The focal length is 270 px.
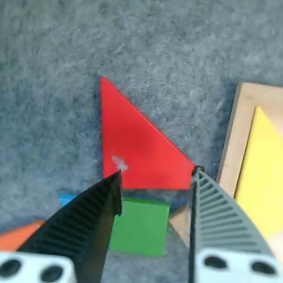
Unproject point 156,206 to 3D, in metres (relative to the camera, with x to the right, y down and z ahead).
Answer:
(0.009, 0.039, 0.161)

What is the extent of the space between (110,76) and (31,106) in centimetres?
5.4

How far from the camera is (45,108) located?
0.541 feet

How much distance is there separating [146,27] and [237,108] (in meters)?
0.069

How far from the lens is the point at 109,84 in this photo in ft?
0.500

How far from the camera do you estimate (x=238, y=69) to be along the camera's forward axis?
156 millimetres

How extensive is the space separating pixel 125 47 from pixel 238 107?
7.3cm

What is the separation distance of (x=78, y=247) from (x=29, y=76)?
4.68 inches

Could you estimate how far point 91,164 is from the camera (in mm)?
168

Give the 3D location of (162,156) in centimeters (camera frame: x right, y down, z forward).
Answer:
(1.3, 0.9, 15.6)

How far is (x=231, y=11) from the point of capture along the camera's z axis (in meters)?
0.151

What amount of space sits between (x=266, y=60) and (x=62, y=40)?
0.390ft

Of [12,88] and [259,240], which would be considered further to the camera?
[12,88]

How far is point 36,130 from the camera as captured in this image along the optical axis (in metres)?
0.167

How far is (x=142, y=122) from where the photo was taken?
154 mm

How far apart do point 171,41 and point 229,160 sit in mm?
76

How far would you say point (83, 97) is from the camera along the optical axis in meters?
0.163

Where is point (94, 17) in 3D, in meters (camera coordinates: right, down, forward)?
(-0.028, -0.073, 0.156)

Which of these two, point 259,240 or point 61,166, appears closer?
point 259,240

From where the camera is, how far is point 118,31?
0.156 meters
